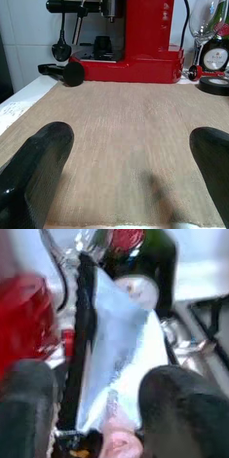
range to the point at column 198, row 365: 34.0 cm
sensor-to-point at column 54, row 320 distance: 42.8 cm
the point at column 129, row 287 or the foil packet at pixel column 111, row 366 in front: The foil packet at pixel column 111, row 366
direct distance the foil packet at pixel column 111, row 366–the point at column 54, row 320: 27.3 cm
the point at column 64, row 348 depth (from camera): 38.2 cm
